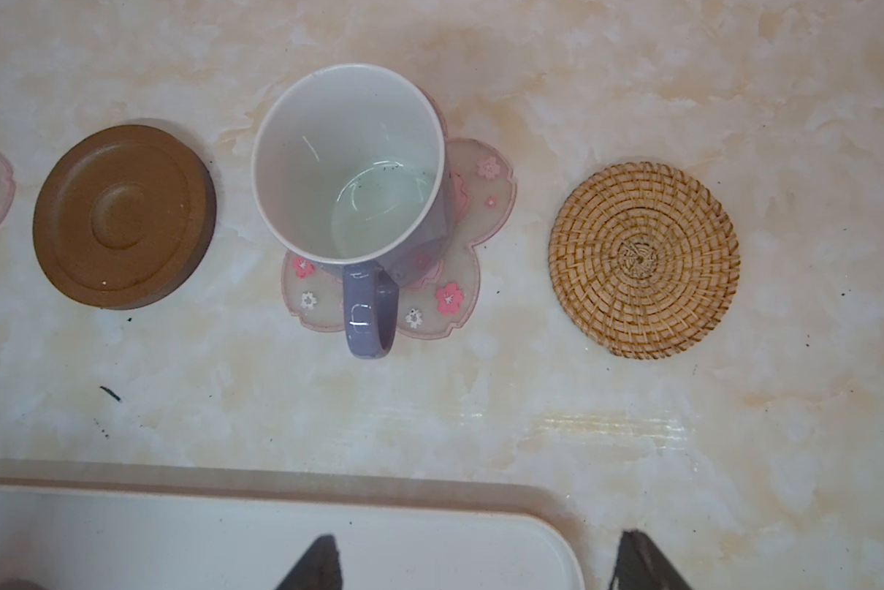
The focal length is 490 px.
> Is the lavender mug at (351, 167) positioned to the left of the end effector?
yes
> Along the camera's axes, how far is it from the lavender mug at (351, 167) to the coiled rattan coaster at (644, 258) in each of left/right, up/down and forward/back? Give it in meters.
right 0.172, down 0.051, back 0.005
> Is the coiled rattan coaster at (644, 258) on the right-hand or left-hand side of the translucent pink flower coaster at (488, 197) in this picture?
right
